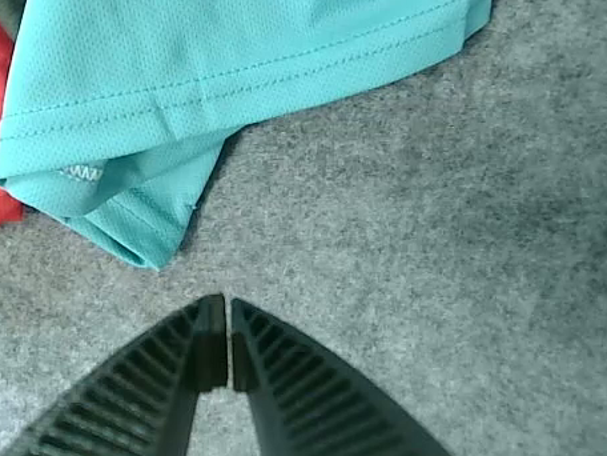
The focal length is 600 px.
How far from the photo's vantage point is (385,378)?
215 mm

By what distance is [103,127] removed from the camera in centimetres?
16.2

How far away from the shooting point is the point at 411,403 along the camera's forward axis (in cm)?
21.3

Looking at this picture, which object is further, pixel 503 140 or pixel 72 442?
pixel 503 140

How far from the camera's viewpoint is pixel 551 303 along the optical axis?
0.204 metres

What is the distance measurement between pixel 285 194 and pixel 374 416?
13.2 cm

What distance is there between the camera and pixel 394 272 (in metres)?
0.213

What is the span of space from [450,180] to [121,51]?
11.5 centimetres

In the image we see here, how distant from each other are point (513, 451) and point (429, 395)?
3.1cm

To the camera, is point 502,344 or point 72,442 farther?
point 502,344

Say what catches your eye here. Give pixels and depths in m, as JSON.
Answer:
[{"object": "teal shirt", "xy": [264, 22], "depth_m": 0.173}]

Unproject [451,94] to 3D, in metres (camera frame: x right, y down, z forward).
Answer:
(0.050, -0.046, 0.208)

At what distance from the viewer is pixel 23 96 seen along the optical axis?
6.12 inches

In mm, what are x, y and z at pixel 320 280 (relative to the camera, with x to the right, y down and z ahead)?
(6, 19, 218)

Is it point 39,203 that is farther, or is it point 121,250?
point 121,250

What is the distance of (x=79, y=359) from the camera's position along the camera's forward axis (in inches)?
9.31

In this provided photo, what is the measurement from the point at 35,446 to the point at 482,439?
0.161 metres

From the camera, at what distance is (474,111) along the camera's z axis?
0.677 ft
